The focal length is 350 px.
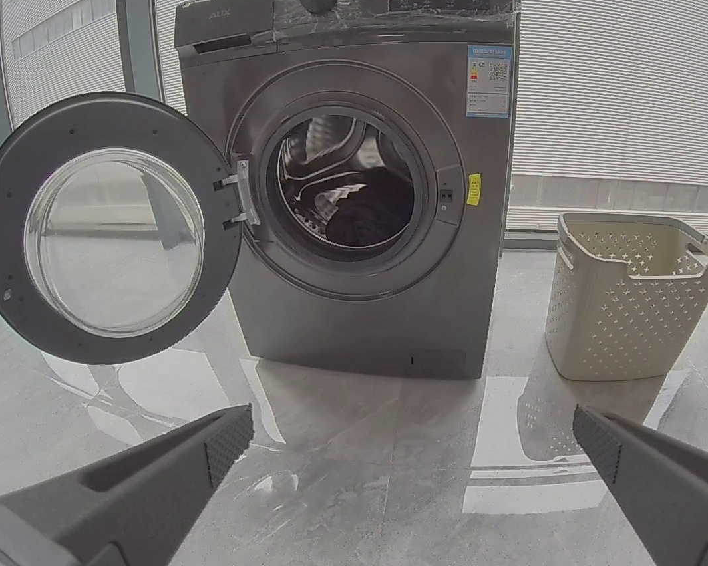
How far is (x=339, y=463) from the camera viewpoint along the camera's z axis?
660 mm

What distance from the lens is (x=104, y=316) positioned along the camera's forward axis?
1.746 feet

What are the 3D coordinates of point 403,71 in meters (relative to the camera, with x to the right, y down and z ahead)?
(0.068, -0.315, 0.454)

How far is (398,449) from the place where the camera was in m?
0.67

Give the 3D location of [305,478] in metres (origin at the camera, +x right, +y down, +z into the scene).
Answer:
(-0.102, 0.380, 0.638)

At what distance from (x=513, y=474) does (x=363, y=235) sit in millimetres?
562

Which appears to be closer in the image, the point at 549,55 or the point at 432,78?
the point at 432,78

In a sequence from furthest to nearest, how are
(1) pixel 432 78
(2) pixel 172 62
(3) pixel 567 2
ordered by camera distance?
(2) pixel 172 62 > (3) pixel 567 2 > (1) pixel 432 78

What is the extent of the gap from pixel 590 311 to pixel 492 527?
457 millimetres

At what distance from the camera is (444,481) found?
0.60 meters

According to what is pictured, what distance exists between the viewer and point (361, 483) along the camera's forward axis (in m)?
0.62

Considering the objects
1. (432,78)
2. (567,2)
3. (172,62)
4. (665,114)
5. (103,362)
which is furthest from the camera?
(172,62)

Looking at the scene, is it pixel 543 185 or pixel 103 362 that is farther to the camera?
pixel 543 185

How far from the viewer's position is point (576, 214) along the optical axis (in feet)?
2.39

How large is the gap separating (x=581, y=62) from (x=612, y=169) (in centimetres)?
44.2

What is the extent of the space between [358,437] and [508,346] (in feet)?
1.49

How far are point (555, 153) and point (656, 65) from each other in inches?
20.66

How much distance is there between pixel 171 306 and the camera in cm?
60.8

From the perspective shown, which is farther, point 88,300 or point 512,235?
point 512,235

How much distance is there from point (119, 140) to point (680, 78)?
65.74 inches

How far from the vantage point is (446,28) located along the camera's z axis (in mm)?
401

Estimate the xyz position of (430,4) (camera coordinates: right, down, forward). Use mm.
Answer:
(99, -394, 386)

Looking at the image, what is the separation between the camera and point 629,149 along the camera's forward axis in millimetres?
997
